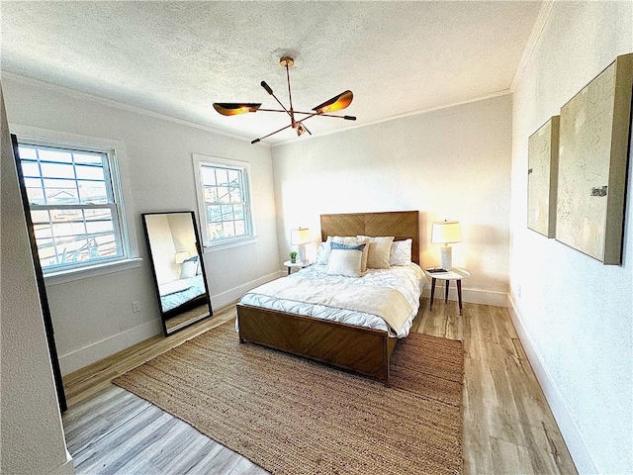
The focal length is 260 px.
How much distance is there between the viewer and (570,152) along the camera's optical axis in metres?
1.32

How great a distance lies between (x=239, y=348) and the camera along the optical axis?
2.62 m

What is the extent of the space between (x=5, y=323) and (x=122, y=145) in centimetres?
232

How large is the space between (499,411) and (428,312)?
5.21 feet

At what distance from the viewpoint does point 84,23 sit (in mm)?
1571

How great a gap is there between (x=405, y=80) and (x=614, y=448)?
286 cm

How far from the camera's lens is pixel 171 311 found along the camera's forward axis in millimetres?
3115

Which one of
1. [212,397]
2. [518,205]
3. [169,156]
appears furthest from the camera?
[169,156]

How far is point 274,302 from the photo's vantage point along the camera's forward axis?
2475 mm

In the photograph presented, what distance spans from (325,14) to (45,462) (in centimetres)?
274

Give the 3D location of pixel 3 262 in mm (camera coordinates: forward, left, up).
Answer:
(991, 1205, -97)

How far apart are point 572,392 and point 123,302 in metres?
3.71

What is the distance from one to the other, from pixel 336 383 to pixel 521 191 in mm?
2533

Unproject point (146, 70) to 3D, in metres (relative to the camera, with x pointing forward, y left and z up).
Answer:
(2.13, 1.41, 1.38)

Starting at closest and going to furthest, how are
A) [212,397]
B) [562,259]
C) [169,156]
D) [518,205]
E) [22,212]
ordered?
[22,212]
[562,259]
[212,397]
[518,205]
[169,156]

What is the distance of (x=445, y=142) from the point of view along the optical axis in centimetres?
336

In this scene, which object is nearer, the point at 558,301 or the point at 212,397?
the point at 558,301

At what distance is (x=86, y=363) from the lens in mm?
2453

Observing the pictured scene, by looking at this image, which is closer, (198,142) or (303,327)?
(303,327)

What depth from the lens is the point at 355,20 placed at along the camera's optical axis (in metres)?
1.68

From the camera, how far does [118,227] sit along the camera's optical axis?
278 cm

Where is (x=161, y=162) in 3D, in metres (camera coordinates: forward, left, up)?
(3.11, 1.87, 0.90)

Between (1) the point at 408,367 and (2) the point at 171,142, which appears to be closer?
(1) the point at 408,367
